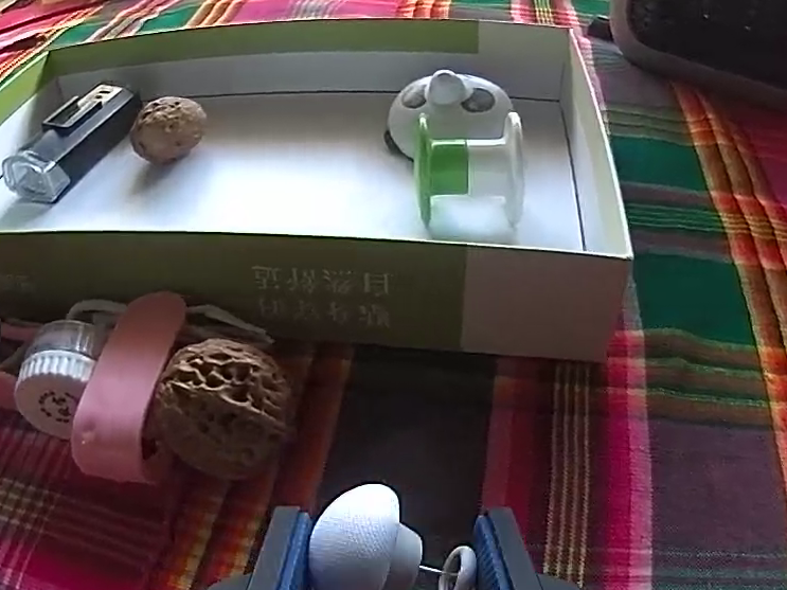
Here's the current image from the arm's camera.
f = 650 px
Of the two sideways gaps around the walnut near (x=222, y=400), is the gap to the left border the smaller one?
Yes.
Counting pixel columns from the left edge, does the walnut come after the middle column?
No.
